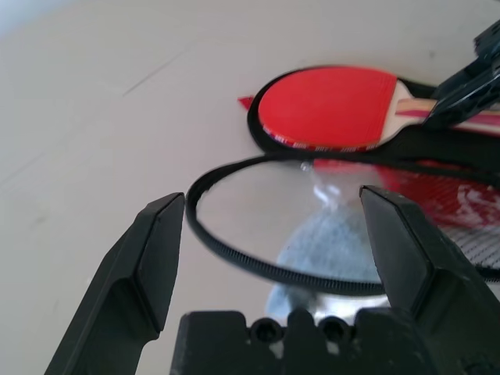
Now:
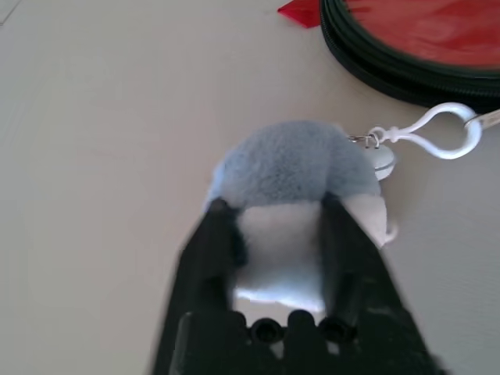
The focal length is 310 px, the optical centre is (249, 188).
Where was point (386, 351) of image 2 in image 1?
on the gripper
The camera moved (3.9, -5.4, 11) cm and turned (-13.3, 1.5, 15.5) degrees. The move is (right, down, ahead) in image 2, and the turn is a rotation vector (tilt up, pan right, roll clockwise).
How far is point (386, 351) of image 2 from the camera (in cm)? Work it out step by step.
Same point in image 1: it moves with the camera, so can't triangulate
Depth by eye ≈ 5.5 cm
